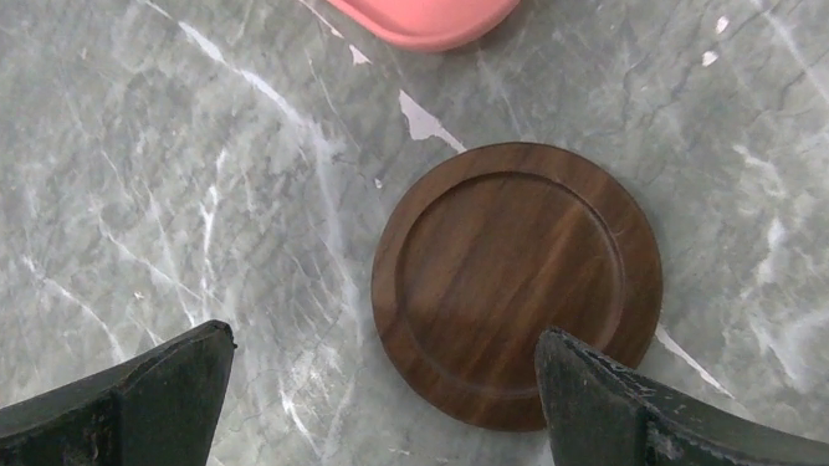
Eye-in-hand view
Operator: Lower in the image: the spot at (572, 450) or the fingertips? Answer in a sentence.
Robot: The spot at (572, 450) is lower in the image.
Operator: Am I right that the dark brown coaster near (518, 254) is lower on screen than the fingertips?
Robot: No.
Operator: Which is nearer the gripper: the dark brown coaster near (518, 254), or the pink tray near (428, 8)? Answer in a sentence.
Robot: The hand is nearer to either the dark brown coaster near (518, 254) or the pink tray near (428, 8), and that one is the dark brown coaster.
